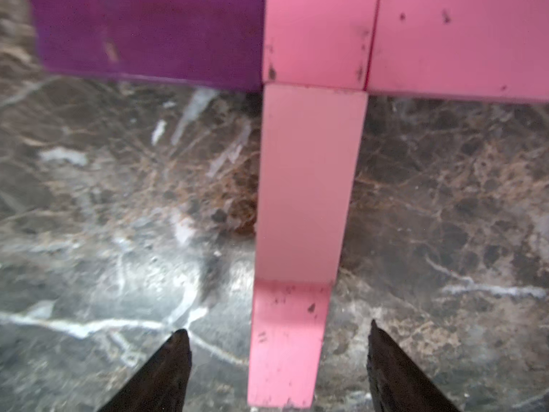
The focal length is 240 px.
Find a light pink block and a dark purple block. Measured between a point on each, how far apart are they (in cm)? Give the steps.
Light pink block: at (320, 13), depth ≈ 6.3 cm
Dark purple block: at (163, 29), depth ≈ 6.4 cm
Offset across the image ≈ 4.1 cm
Depth offset = 6.4 − 6.3 = 0.1 cm
Distance = √(offset across the image² + depth offset²) = √(4.1² + 0.1²) = 4.1 cm
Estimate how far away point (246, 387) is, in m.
0.124
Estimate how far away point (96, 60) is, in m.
0.065
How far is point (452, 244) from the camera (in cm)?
10.1
